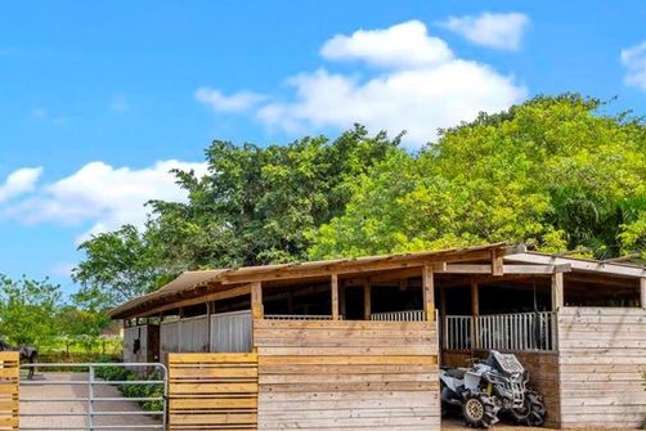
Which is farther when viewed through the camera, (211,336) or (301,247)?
(301,247)

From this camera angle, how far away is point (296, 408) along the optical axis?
1039 cm

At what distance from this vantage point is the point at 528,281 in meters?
15.8

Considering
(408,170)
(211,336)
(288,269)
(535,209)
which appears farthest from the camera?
(408,170)

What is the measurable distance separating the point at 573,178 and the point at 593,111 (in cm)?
1292

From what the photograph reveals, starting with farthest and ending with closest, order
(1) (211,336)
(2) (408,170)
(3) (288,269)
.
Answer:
(2) (408,170)
(1) (211,336)
(3) (288,269)

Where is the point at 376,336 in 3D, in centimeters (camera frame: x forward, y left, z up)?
(1097, -83, -201)

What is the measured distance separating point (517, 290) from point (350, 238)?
646cm

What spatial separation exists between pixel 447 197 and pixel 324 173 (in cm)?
835

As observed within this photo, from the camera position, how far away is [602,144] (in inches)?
1067

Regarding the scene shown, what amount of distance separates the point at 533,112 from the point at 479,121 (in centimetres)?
624

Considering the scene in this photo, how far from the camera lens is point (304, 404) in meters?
10.4

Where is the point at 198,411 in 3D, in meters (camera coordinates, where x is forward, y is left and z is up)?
(9.88, 1.94, -3.09)

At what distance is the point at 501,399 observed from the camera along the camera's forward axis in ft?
40.6

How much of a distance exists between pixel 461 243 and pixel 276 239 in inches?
342

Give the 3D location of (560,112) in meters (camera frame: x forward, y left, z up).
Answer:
(29.08, -8.93, 3.80)

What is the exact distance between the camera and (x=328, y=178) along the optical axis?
27.9 m

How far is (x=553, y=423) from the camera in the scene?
1241 cm

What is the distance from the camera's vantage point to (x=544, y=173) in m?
21.6

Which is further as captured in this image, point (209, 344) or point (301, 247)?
point (301, 247)

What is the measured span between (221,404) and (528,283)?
8.75 m

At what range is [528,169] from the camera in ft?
74.4

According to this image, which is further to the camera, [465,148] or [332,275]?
[465,148]
